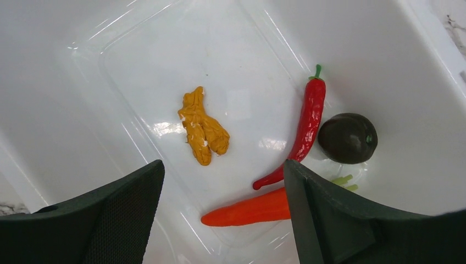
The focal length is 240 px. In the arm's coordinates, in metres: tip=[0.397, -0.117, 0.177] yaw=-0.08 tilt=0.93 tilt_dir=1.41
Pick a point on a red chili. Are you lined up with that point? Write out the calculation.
Red chili: at (308, 124)
Going straight down, the gripper lands at: (215, 156)
Offset right in the picture ~ 0.113 m
Offset up in the picture ~ 0.039 m
Picture right, in the arm's axes = (cos(yaw), sin(yaw)) = (cos(-0.08), sin(-0.08)) = (0.997, -0.080)
Picture up, in the arm's axes = (-sin(yaw), cos(yaw)) = (0.080, 0.997)
Move = offset right * picture right + offset up * picture up = 0.113 * (0.997, -0.080) + 0.039 * (0.080, 0.997) = (0.116, 0.030) m
Target = tip + move = (0.397, -0.117) + (0.116, 0.030) = (0.513, -0.087) m
Length of the move = sqrt(0.116**2 + 0.030**2) = 0.120 m
Lined up (within 0.02 m)? 0.120 >= 0.02, so no
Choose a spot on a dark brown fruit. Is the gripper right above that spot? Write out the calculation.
Dark brown fruit: at (347, 137)
Going straight down, the gripper lands at: (215, 156)
Offset right in the picture ~ 0.147 m
Offset up in the picture ~ 0.022 m
Picture right, in the arm's axes = (cos(yaw), sin(yaw)) = (cos(-0.08), sin(-0.08)) = (0.997, -0.080)
Picture up, in the arm's axes = (-sin(yaw), cos(yaw)) = (0.080, 0.997)
Move = offset right * picture right + offset up * picture up = 0.147 * (0.997, -0.080) + 0.022 * (0.080, 0.997) = (0.148, 0.010) m
Target = tip + move = (0.397, -0.117) + (0.148, 0.010) = (0.545, -0.107) m
Length of the move = sqrt(0.148**2 + 0.010**2) = 0.148 m
Lined up (within 0.02 m)? 0.148 >= 0.02, so no
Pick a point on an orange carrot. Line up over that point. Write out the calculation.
Orange carrot: at (250, 210)
Going straight down, the gripper lands at: (215, 156)
Offset right in the picture ~ 0.042 m
Offset up in the picture ~ -0.065 m
Picture right, in the arm's axes = (cos(yaw), sin(yaw)) = (cos(-0.08), sin(-0.08)) = (0.997, -0.080)
Picture up, in the arm's axes = (-sin(yaw), cos(yaw)) = (0.080, 0.997)
Move = offset right * picture right + offset up * picture up = 0.042 * (0.997, -0.080) + (-0.065) * (0.080, 0.997) = (0.037, -0.068) m
Target = tip + move = (0.397, -0.117) + (0.037, -0.068) = (0.434, -0.185) m
Length of the move = sqrt(0.037**2 + (-0.068)**2) = 0.077 m
Already lined up (within 0.02 m)? 0.077 >= 0.02, so no
